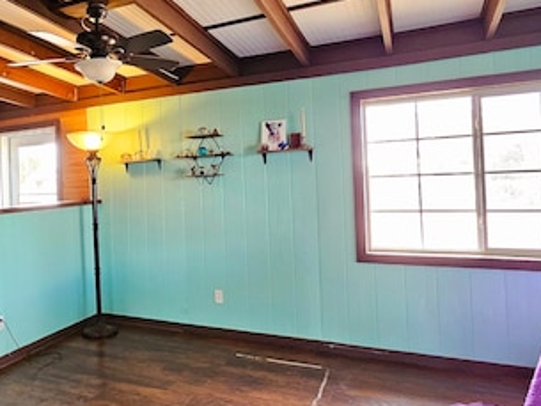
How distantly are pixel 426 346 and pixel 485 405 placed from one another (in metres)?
0.62

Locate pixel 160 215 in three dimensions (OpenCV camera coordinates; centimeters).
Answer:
(-110, 11, 415)

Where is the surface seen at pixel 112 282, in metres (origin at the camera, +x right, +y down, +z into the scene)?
(-1.65, 0.82, 4.35)

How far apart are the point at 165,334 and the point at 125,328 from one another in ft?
1.49

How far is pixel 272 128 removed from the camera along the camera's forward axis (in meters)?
3.81

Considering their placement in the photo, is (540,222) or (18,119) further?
(18,119)

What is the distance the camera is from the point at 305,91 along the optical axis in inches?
149

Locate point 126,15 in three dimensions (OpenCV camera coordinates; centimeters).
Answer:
(-97, -126, 276)

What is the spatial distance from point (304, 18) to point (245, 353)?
263 cm

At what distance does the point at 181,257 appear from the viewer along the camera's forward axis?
412cm

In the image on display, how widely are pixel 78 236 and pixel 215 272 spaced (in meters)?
1.44

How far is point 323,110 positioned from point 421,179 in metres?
0.91

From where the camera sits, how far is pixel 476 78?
3.49 meters

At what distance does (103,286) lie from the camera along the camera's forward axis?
437 cm

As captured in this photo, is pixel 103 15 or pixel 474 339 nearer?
pixel 103 15

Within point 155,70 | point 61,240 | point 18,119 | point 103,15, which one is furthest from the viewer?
point 18,119

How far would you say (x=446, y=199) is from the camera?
369 cm

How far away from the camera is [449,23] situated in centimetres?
349

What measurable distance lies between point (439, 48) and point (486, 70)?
0.35m

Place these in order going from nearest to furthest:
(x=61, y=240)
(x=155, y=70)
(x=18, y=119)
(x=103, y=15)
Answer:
(x=103, y=15) < (x=155, y=70) < (x=61, y=240) < (x=18, y=119)

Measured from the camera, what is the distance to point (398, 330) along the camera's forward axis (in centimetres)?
369

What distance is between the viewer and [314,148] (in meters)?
3.76
